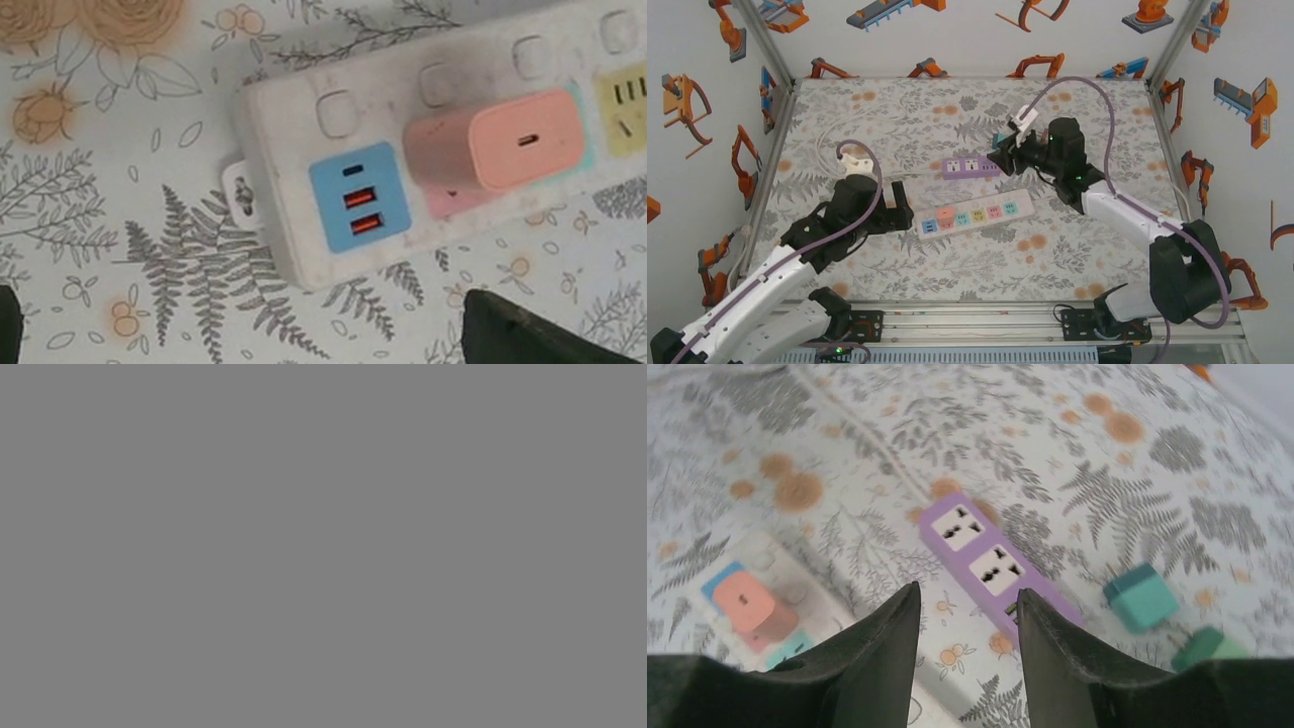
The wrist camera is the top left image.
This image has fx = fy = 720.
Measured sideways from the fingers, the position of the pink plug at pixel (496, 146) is 8 centimeters to the right.
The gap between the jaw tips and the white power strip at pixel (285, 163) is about 11 centimeters.
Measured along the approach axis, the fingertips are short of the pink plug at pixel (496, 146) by 8 centimeters.
